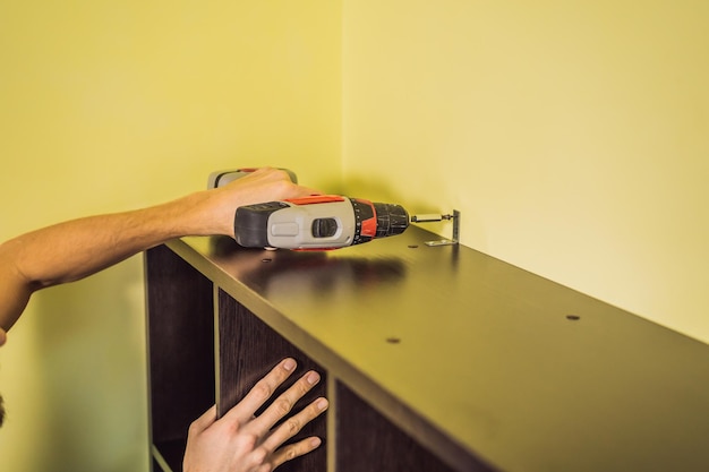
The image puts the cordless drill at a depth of 1.38 meters.
